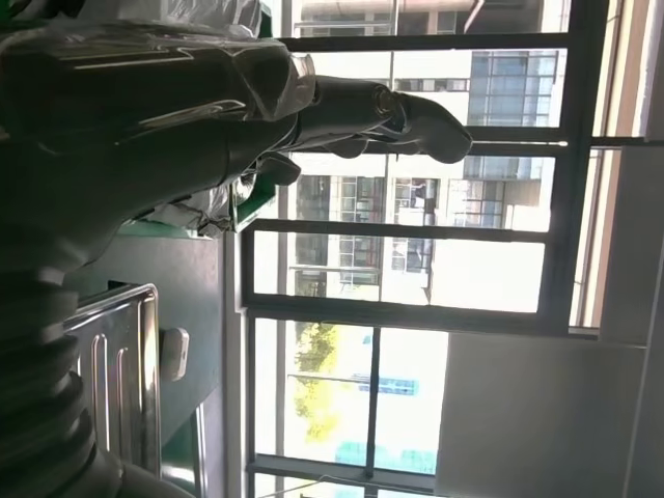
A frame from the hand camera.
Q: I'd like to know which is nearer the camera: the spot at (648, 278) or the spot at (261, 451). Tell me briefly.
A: The spot at (648, 278) is the nearer one.
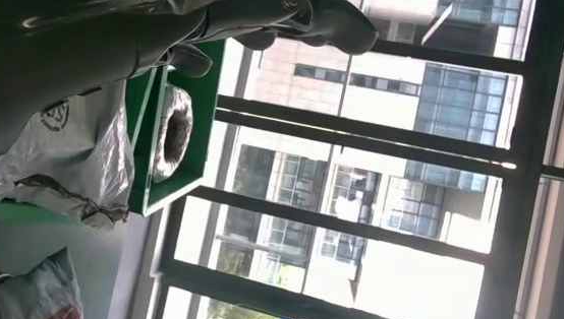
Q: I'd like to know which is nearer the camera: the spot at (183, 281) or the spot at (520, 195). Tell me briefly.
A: The spot at (520, 195) is the nearer one.
